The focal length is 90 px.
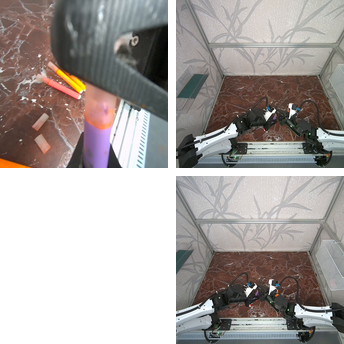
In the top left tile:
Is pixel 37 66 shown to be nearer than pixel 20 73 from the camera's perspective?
No

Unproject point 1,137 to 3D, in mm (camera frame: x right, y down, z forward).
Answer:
(-165, 101, 211)

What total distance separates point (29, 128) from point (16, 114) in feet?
0.14

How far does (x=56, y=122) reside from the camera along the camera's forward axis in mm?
248

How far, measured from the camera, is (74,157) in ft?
0.21

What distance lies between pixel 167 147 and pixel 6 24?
67.4 centimetres

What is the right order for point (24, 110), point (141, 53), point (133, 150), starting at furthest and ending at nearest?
1. point (133, 150)
2. point (24, 110)
3. point (141, 53)

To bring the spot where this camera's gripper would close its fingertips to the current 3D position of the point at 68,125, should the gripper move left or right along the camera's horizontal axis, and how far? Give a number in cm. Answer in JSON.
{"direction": "left", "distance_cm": 4.8}

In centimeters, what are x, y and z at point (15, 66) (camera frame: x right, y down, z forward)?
(-19.0, -4.6, 28.5)

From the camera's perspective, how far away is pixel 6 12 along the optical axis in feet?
1.20

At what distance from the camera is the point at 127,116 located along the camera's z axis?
12.35 inches

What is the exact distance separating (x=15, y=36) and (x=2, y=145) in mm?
292

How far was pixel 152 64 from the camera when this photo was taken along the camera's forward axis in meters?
0.06

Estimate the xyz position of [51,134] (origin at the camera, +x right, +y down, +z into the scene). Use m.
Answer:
(-0.076, 0.111, 0.235)

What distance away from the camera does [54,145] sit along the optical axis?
0.23 metres

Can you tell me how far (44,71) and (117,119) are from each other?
0.27 m

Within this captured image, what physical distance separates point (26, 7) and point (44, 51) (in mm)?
225

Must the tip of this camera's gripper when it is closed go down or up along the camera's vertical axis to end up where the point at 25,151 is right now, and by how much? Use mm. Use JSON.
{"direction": "down", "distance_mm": 79}

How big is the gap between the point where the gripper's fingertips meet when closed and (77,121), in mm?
177

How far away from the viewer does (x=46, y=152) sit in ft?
0.71

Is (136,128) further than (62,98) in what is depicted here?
Yes

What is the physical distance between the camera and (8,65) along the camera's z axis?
0.28 meters

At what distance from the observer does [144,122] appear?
1.055 feet

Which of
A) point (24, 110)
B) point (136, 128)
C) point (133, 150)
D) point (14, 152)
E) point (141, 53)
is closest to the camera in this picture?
point (141, 53)

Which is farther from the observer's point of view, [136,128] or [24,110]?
[136,128]

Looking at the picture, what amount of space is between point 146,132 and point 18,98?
39.8 cm

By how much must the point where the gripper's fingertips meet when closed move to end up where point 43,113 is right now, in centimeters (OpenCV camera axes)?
(-11.0, 1.9, 15.6)
